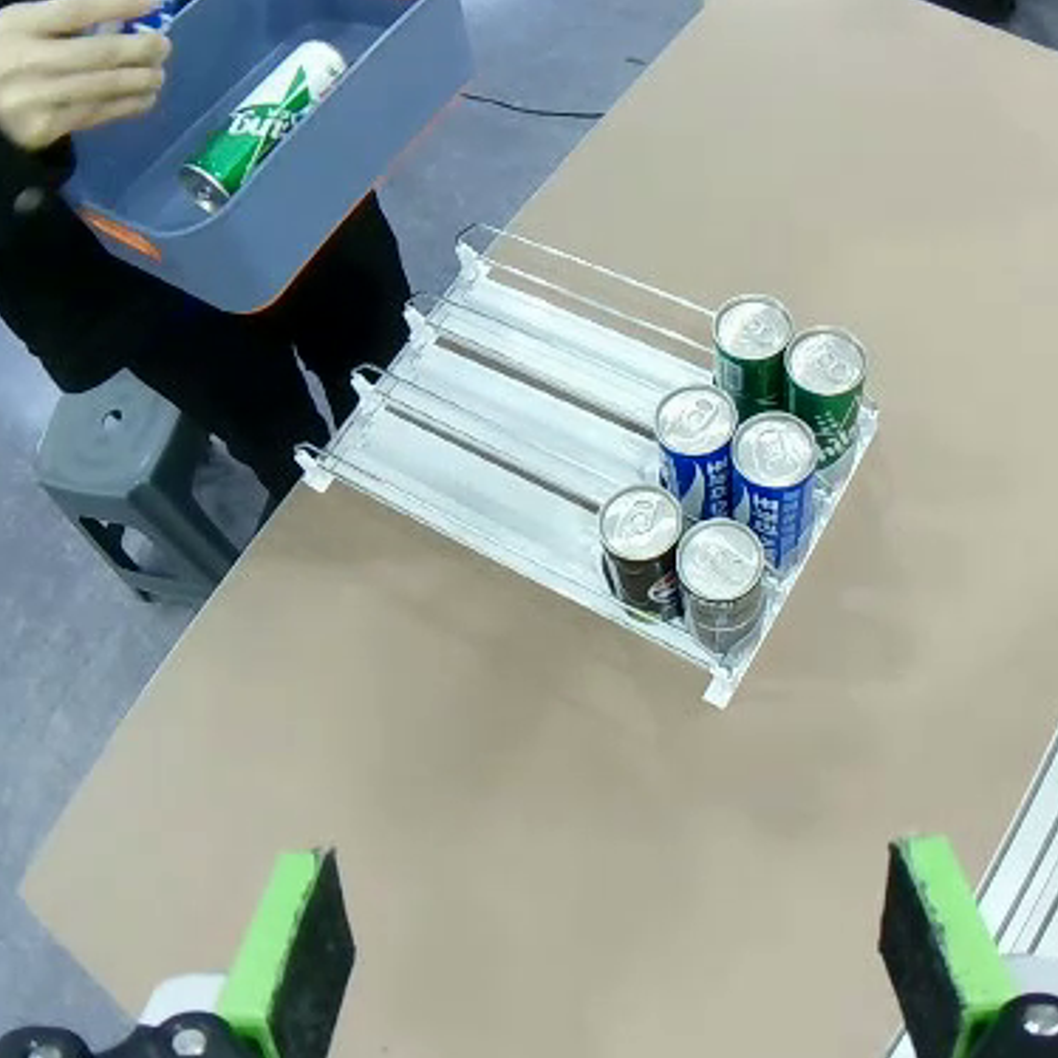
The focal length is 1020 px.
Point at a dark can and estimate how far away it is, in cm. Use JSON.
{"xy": [643, 521], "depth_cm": 61.0}
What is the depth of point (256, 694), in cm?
72.7
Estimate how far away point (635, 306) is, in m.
0.825
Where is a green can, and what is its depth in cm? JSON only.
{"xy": [824, 360], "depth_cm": 62.0}
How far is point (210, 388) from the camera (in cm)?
100.3
